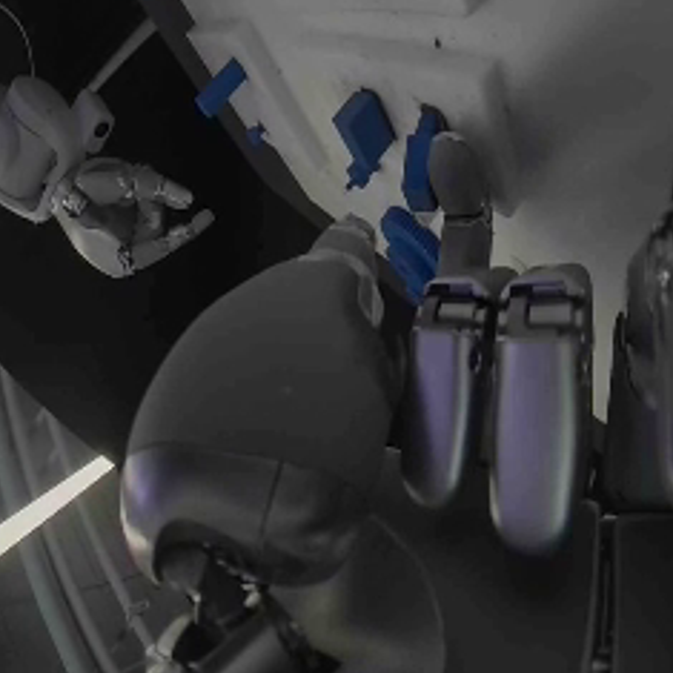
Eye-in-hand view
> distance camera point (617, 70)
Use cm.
5.9 cm
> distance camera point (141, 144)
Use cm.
114.4 cm
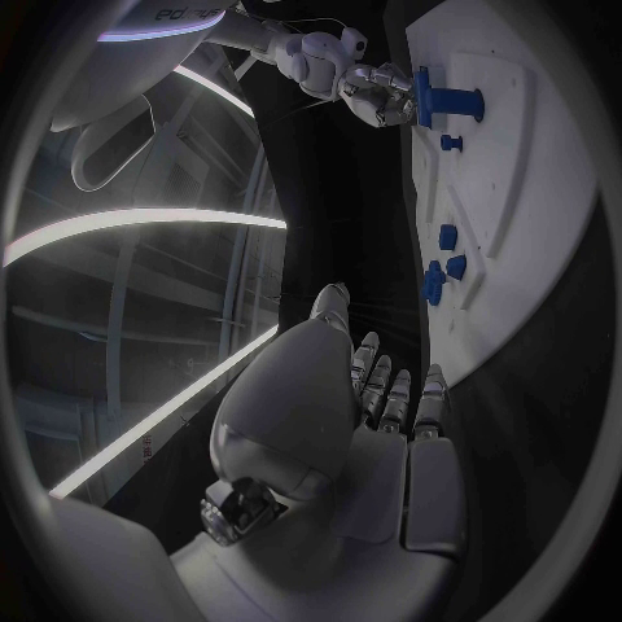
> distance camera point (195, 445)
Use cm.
76.2 cm
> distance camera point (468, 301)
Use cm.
13.2 cm
